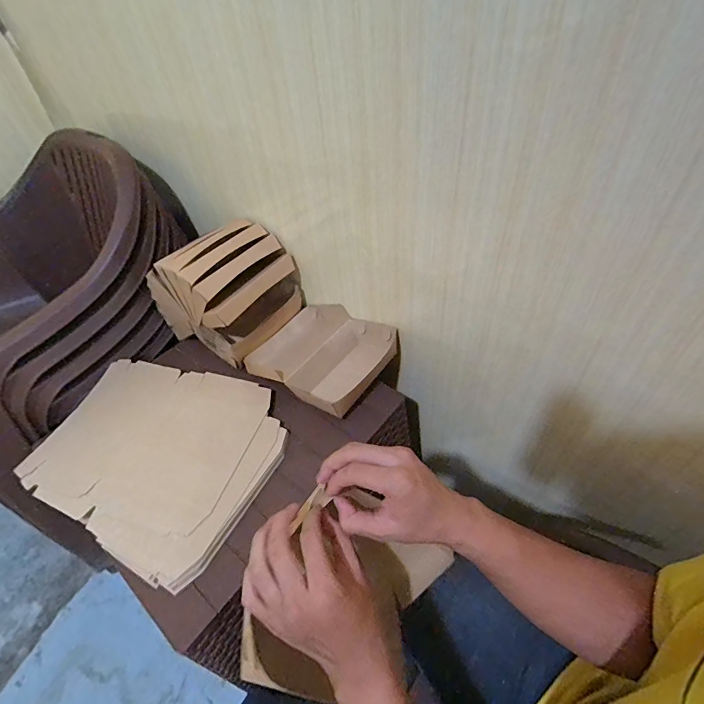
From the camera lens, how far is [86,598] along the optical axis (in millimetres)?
1064

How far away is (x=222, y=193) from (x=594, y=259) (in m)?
0.640

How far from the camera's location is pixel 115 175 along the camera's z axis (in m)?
0.750

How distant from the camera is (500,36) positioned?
0.345 m

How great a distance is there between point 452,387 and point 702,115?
0.463 metres

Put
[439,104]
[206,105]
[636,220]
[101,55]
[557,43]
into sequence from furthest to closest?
1. [101,55]
2. [206,105]
3. [439,104]
4. [636,220]
5. [557,43]

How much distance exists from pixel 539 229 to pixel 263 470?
47.8 centimetres

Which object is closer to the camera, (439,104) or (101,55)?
(439,104)

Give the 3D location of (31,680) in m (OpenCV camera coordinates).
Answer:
(-0.747, 0.765, 0.955)

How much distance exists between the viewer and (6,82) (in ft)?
3.188

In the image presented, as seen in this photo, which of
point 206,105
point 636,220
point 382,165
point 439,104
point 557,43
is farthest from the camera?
point 206,105

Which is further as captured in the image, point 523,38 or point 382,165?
point 382,165

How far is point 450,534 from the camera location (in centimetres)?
37.4

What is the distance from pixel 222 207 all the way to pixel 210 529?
57.8cm

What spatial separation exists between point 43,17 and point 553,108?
992 mm

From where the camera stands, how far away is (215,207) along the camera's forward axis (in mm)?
808

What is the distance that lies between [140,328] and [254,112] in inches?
17.84

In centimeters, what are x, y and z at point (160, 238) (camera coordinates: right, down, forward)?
(-36.9, -21.8, 78.1)

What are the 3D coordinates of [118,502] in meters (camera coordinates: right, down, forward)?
(-0.329, 0.213, 0.576)

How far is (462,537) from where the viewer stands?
37.4 cm

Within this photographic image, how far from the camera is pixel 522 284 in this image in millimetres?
481

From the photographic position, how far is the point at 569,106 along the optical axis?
346 mm

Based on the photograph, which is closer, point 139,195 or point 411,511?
point 411,511
